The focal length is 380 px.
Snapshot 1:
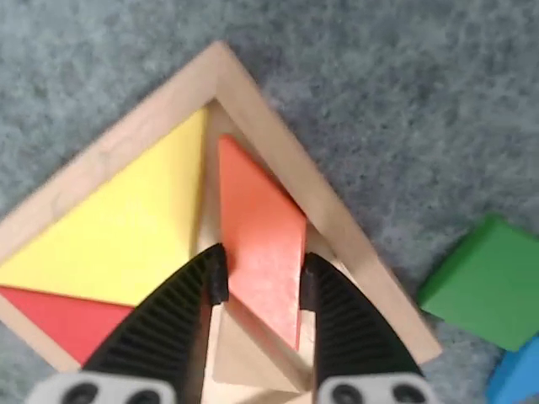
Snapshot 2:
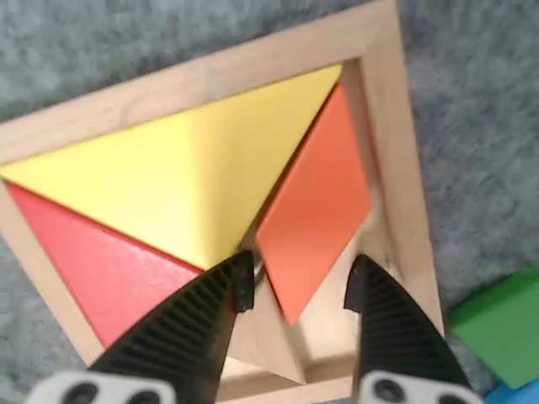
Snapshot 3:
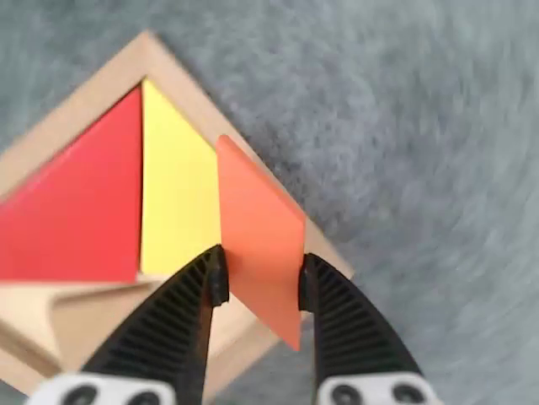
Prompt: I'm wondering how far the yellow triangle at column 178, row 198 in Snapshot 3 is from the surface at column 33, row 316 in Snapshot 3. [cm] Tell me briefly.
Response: I get 7.0cm.

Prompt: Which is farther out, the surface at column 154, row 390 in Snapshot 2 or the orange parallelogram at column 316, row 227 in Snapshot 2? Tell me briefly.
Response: the orange parallelogram at column 316, row 227 in Snapshot 2

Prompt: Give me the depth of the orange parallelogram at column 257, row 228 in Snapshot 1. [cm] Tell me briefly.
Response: The depth is 11.6cm.

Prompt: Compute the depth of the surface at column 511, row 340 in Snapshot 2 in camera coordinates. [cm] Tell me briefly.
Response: Depth: 12.3cm.

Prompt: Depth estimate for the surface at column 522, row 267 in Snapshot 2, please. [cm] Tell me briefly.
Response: Estimated at 12.2cm.

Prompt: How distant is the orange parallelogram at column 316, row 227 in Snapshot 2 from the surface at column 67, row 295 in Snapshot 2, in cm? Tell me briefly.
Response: My estimate is 8.2cm.

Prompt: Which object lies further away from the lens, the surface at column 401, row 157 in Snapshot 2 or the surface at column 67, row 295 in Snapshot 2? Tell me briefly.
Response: I think the surface at column 67, row 295 in Snapshot 2.

